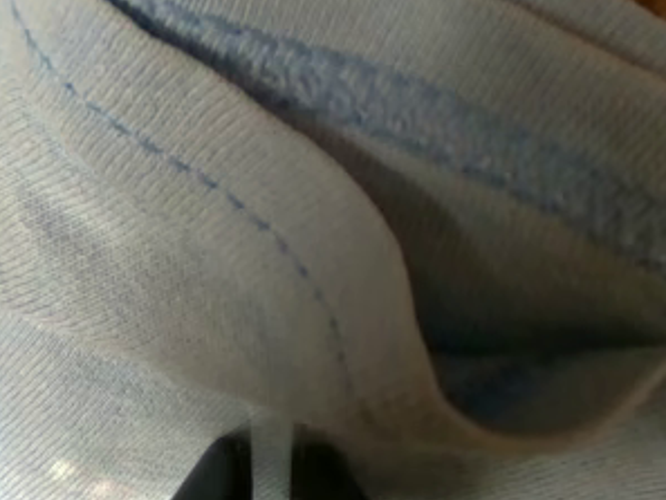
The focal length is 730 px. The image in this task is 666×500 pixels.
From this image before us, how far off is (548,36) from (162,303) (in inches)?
1.96

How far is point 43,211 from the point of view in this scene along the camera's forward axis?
8.4 cm

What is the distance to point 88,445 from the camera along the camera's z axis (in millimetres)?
102

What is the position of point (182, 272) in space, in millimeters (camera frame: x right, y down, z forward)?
(-17, 2, 81)

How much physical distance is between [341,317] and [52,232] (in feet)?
0.119

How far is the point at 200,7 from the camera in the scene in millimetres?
68

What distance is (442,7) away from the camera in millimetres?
62

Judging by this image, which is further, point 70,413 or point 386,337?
point 70,413

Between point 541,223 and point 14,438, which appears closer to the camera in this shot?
point 541,223

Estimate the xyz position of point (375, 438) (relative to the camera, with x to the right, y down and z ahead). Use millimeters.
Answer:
(5, 21, 84)

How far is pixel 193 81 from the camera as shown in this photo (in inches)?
2.80

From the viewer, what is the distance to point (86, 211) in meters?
0.081

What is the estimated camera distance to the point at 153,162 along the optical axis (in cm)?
7.5

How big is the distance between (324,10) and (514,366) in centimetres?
4.2

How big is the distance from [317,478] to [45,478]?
0.052 m

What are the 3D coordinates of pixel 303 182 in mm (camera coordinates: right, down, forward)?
(-3, -7, 73)

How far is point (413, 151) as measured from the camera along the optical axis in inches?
2.71

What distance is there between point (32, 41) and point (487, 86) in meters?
0.049

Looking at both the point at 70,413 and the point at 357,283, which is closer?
the point at 357,283

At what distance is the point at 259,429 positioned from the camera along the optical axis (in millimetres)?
90
